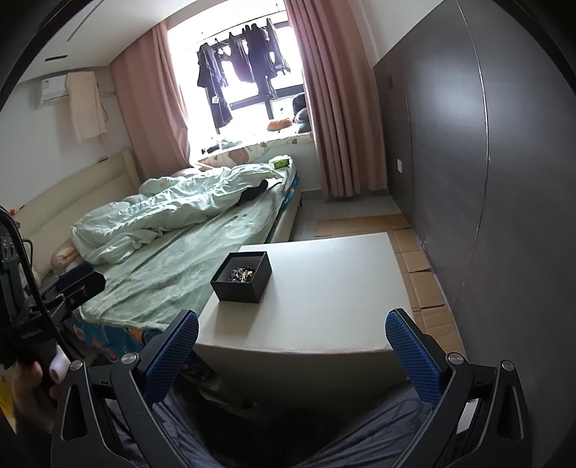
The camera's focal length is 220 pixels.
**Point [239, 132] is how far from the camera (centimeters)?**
251.8 centimeters

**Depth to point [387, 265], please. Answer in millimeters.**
458 millimeters

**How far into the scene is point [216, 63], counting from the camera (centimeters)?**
180.6 centimeters

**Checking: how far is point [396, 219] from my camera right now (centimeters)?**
147.3 centimeters

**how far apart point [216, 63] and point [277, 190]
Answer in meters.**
2.073 meters

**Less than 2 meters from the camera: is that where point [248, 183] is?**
yes

